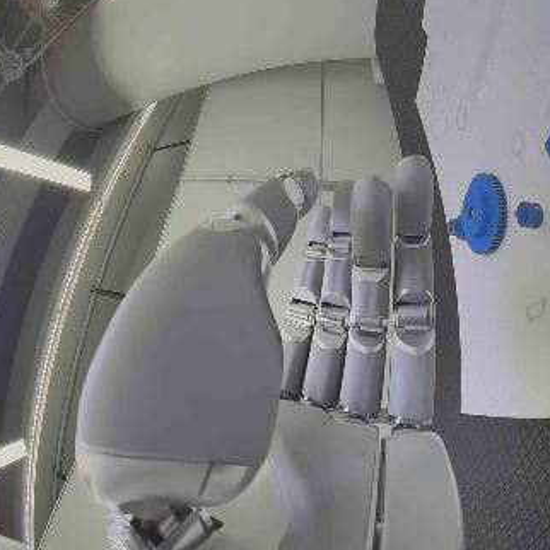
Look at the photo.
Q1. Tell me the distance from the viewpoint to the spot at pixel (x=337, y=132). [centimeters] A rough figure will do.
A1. 121 cm

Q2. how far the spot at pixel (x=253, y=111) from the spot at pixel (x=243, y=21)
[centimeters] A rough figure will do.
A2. 47 cm

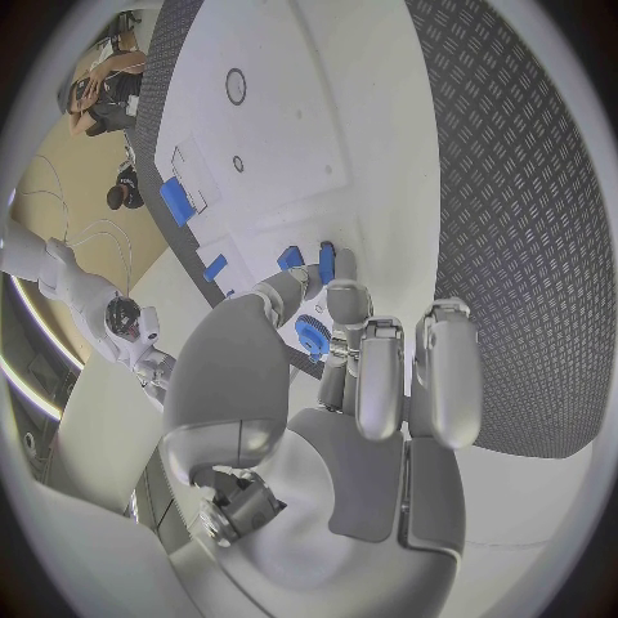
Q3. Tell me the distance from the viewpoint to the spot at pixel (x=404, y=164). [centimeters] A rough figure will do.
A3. 7 cm

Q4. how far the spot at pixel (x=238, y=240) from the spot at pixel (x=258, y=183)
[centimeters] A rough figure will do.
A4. 9 cm

